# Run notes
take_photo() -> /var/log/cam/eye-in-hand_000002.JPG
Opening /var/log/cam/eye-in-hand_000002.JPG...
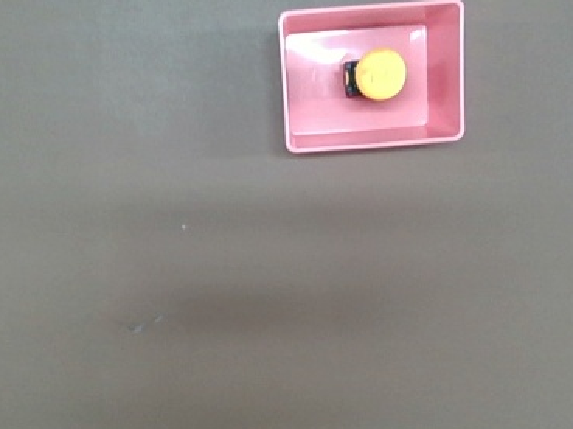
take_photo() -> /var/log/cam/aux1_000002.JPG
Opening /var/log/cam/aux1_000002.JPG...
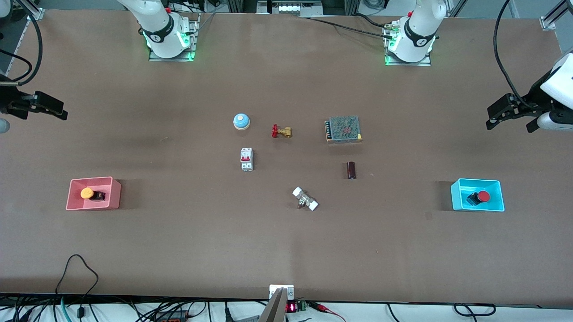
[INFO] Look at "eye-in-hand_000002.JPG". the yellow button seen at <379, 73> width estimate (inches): 1.6
